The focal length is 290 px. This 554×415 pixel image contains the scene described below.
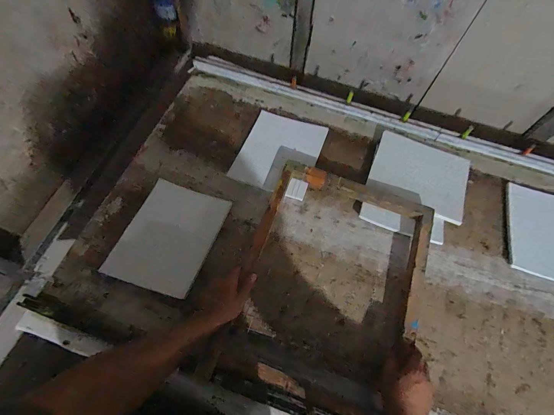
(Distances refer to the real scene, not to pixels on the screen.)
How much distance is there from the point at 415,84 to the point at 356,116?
43.5 cm

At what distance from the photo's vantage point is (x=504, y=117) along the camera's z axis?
1129 mm

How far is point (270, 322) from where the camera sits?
65.7cm

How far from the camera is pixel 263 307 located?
2.199 feet

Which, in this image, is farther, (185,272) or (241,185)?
(241,185)

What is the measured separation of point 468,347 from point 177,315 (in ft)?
2.125

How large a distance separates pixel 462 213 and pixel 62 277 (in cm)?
99.6

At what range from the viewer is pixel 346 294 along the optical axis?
0.679 m

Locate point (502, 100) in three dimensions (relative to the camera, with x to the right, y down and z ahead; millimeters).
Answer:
(882, -421, 1119)

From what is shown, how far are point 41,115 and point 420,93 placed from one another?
1.338m

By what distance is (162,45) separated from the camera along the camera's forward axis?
1176mm

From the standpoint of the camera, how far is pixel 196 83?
0.931 meters

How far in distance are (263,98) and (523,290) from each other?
89.2cm

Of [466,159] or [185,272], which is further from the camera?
[466,159]

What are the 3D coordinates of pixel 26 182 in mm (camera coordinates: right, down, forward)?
(-715, -73, 816)

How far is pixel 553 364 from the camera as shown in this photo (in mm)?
626

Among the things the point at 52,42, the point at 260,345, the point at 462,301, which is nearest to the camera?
the point at 260,345

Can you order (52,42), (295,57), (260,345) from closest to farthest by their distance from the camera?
(260,345)
(52,42)
(295,57)

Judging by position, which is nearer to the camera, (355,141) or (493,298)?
(493,298)

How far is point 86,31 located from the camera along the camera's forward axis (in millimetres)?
865

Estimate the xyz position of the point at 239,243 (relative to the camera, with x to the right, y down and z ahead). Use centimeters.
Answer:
(-9.1, 8.7, 69.5)

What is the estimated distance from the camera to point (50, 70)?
826 mm

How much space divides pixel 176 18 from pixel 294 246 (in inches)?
41.05
